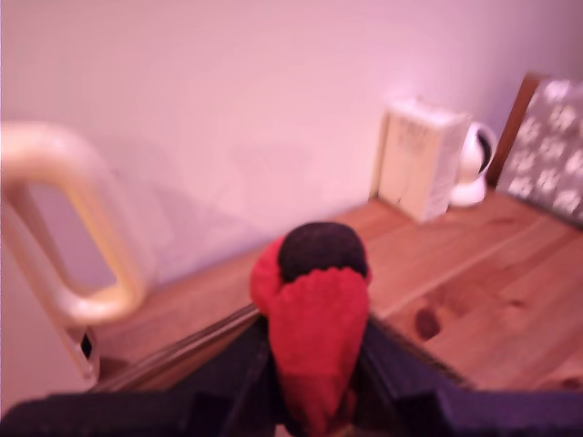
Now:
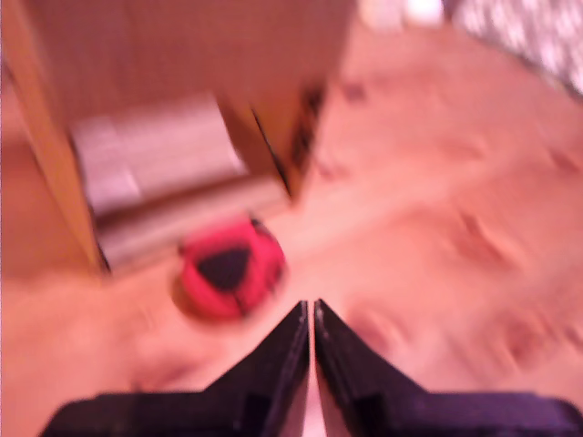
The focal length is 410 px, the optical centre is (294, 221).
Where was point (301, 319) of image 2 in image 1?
on the gripper
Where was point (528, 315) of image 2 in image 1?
out of view
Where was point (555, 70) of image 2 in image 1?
out of view
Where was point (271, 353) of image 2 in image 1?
on the gripper
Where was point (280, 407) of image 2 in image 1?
on the gripper
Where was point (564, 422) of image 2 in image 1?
on the gripper
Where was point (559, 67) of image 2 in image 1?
out of view
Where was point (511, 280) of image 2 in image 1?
out of view
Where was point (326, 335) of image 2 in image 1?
on the gripper
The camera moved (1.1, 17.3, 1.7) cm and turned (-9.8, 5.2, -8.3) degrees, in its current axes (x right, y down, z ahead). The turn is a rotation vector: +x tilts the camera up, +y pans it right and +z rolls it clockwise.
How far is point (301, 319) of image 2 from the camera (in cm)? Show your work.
Same point in image 1: it moves with the camera, so can't triangulate
Estimated depth ≈ 11.2 cm
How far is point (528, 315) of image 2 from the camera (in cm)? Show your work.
Same point in image 1: out of view, so can't triangulate
Estimated depth ≈ 28.5 cm
